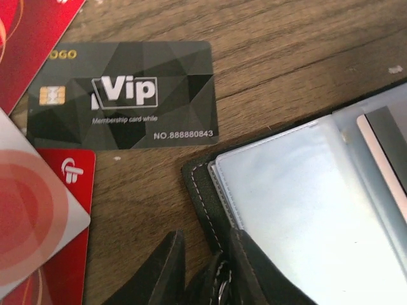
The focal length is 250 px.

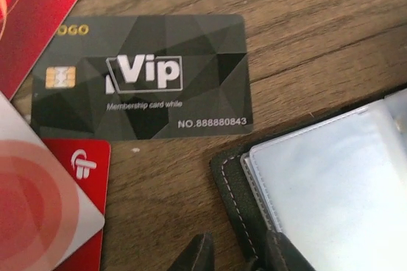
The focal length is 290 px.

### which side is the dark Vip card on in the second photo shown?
left

